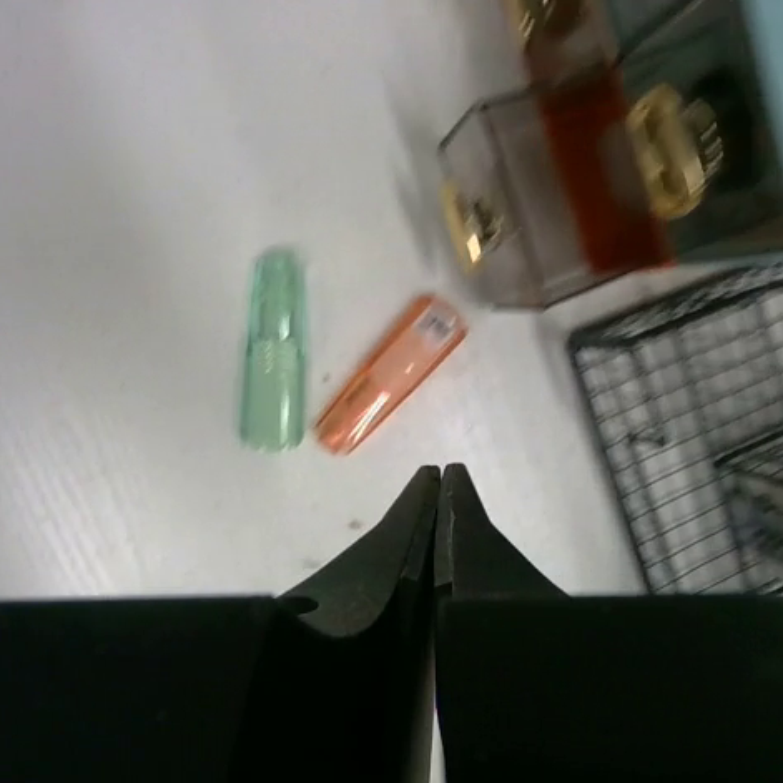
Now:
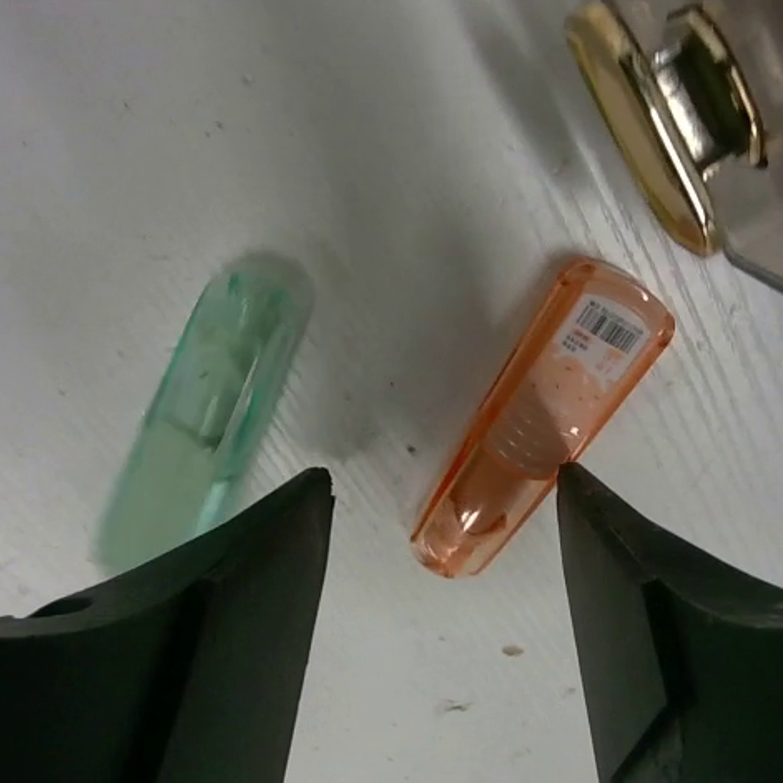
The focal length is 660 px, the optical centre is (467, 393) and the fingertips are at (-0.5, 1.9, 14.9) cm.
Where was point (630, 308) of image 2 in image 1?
[448, 317]
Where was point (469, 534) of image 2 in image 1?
[350, 426]
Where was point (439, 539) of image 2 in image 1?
[333, 427]
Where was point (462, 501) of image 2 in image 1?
[352, 405]
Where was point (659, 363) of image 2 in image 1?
[458, 356]
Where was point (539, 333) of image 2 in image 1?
[405, 322]
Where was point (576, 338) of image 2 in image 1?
[421, 326]
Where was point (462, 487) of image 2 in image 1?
[352, 397]
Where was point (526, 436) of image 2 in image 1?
[390, 372]
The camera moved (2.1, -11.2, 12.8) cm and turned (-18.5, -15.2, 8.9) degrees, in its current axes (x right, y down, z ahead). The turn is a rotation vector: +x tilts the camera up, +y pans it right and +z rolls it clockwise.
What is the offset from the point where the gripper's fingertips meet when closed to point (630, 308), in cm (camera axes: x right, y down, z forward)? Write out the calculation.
Same point in image 1: (448, 317)
Lens distortion: small
Corrected for the turn = (448, 317) rotated by (18.5, 15.2, -8.9) degrees = (602, 68)
Shift in y = 68 - 308 = -240 px
Pixels from centre = 68 - 393 = -325 px
Depth = (focal length * move down - pixels from centre * move ahead) / shift = (660 * (-11.2) - (-325) * 12.8) / (-240) = (-7392 - (-4160)) / (-240) = -3232 / (-240) = 13.5 cm
Right of the camera = (x - centre x) * depth / focal length = (630 - 467) * 13.5 / 660 = 3.3 cm
Down from the camera = (y - centre y) * depth / focal length = (308 - 393) * 13.5 / 660 = -1.7 cm
From the fingertips = (right, down, depth) - fingertips = (3.3, -1.7, 13.5) - (-0.5, 1.9, 14.9) = (3.8, -3.6, -1.4) cm
Between the fingers? no
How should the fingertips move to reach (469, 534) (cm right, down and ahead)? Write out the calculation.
Same point in image 1: (350, 426)
Lens distortion: small
Corrected for the turn = (350, 426) rotated by (18.5, 15.2, -8.9) degrees = (516, 213)
Shift in y = 213 - 534 = -321 px
Pixels from centre = 213 - 393 = -180 px
Depth = (focal length * move down - pixels from centre * move ahead) / shift = (660 * (-11.2) - (-180) * 12.8) / (-321) = (-7392 - (-2304)) / (-321) = -5088 / (-321) = 15.9 cm
Right of the camera = (x - centre x) * depth / focal length = (469 - 467) * 15.9 / 660 = 0.0 cm
Down from the camera = (y - centre y) * depth / focal length = (534 - 393) * 15.9 / 660 = 3.4 cm
From the fingertips = (right, down, depth) - fingertips = (0.0, 3.4, 15.9) - (-0.5, 1.9, 14.9) = (0.5, 1.5, 1.0) cm
Between the fingers? maybe
